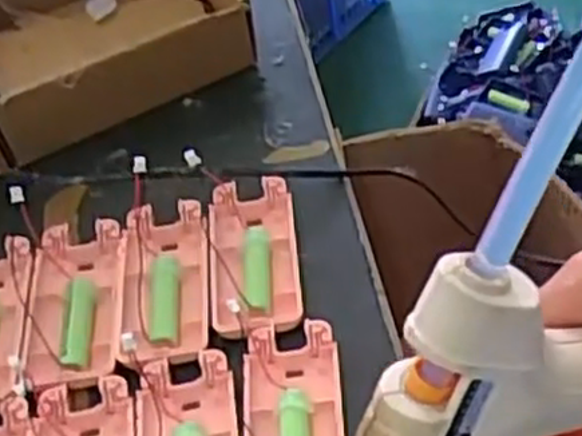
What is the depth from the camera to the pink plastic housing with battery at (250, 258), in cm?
47.9
